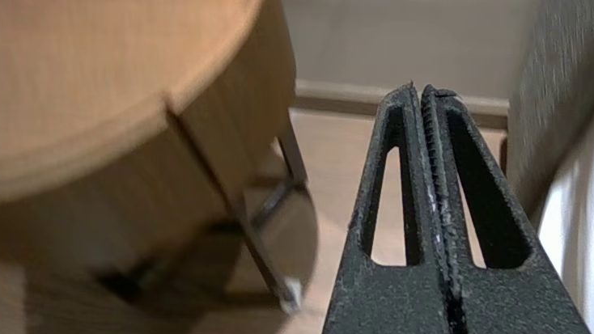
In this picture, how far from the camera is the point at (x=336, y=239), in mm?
Somewhere near 927mm.

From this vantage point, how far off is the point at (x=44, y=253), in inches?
Around 16.7in.

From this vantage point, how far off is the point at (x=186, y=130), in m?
That's 0.408m.

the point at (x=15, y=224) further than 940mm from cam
no

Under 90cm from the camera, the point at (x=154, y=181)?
yes

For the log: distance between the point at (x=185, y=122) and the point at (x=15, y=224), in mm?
Just about 133mm.

